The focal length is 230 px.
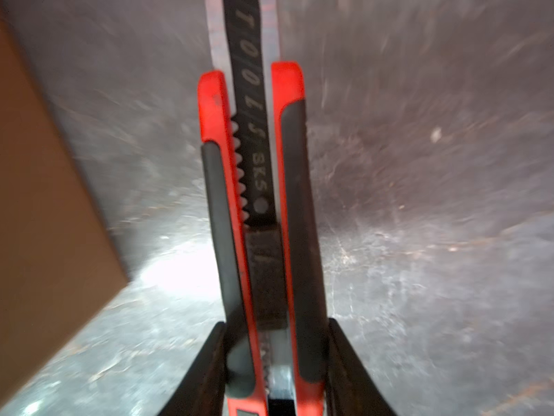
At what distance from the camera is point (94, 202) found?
14.0cm

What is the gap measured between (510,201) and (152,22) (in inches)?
8.41

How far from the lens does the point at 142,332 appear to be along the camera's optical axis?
164 mm

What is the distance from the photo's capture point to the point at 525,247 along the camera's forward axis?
0.468 ft

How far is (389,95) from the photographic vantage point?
0.12m

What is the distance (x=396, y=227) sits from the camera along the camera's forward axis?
0.462ft

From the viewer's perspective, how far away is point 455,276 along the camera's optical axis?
0.15 meters

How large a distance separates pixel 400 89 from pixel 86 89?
168mm

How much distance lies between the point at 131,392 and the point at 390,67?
0.877 feet

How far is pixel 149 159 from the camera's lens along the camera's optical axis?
133 millimetres

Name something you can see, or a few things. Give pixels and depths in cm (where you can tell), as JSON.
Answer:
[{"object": "utility knife", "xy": [251, 179]}, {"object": "red knife", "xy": [216, 108], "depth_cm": 6.1}]

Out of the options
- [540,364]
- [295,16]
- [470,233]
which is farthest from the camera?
[540,364]

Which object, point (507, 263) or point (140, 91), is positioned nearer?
point (140, 91)

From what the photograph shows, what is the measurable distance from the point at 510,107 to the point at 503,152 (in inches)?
0.83

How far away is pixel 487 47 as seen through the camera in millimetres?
116

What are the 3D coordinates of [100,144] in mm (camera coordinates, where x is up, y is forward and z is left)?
(34, 131, 102)

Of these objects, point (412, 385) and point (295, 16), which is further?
point (412, 385)

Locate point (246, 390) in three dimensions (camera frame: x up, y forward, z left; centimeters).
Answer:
(-4.8, 6.7, 0.9)
